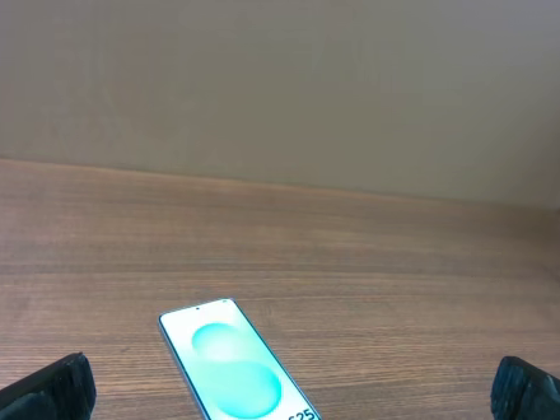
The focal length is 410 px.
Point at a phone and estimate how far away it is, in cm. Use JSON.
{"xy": [264, 419], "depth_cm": 27.7}
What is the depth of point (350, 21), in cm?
54.7
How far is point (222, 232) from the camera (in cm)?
48.7
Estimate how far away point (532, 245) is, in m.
0.65
